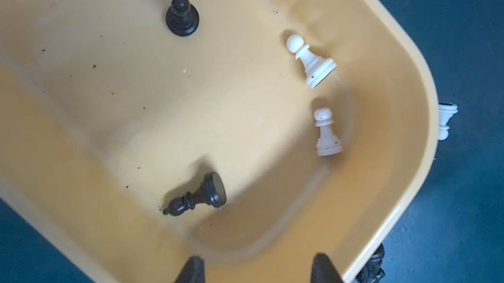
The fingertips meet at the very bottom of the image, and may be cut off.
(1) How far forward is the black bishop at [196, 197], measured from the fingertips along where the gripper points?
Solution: approximately 7.4 centimetres
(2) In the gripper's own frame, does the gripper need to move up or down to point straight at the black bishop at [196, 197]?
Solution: down
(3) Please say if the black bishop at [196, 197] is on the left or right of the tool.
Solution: left
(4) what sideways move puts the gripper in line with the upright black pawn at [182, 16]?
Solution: 4.1 centimetres left
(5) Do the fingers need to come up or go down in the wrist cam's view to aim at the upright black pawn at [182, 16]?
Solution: up
